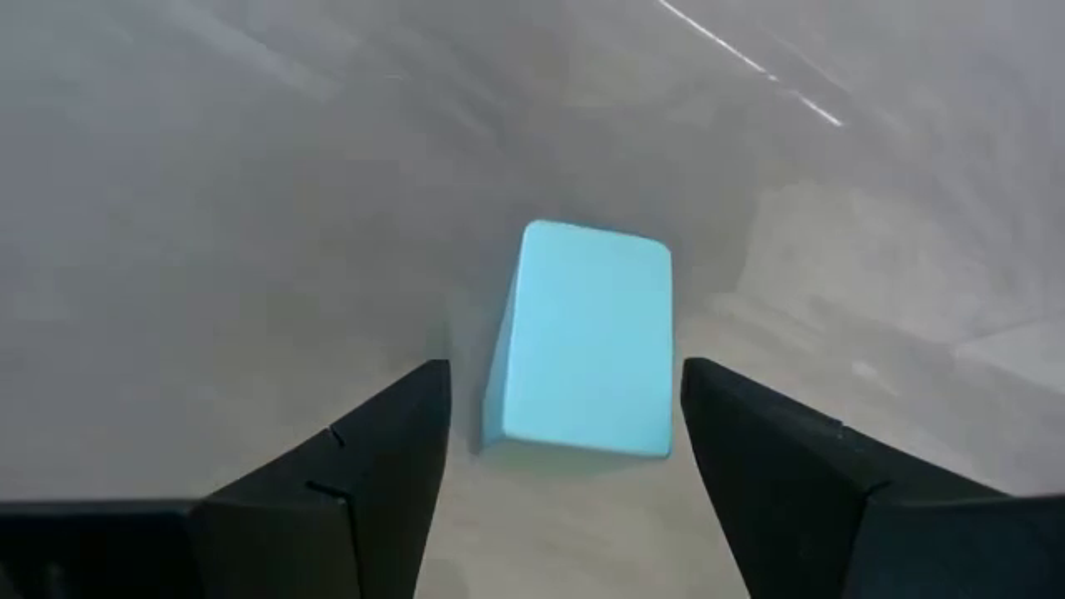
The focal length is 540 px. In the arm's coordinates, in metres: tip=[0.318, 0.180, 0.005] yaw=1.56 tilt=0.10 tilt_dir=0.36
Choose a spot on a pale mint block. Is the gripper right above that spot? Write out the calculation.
Pale mint block: at (581, 340)
Spot straight below the gripper: (582, 387)
Error right in the image ≈ -0.002 m
Error up in the image ≈ 0.017 m
Image right, in the arm's axes = (cos(yaw), sin(yaw)) = (cos(1.56), sin(1.56)) = (0.011, 1.000)
Image up, in the arm's axes = (-sin(yaw), cos(yaw)) = (-1.000, 0.011)
Move = error right × image right + error up × image up = -0.002 × (0.011, 1.000) + 0.017 × (-1.000, 0.011) = (-0.017, -0.002) m
New position = tip + move = (0.318, 0.180) + (-0.017, -0.002) = (0.301, 0.178) m
Distance to move = √((-0.017)² + (-0.002)²) = 0.017 m
Lined up (within 0.02 m)? 0.017 < 0.02, so yes
